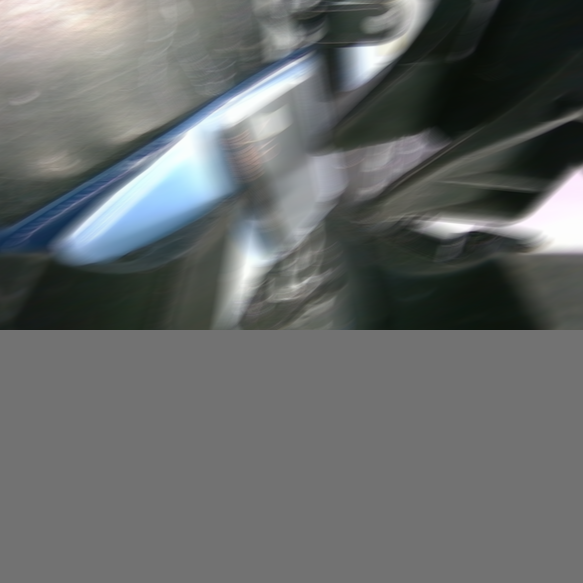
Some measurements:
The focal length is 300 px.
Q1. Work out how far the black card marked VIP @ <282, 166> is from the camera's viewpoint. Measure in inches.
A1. 6.1 inches

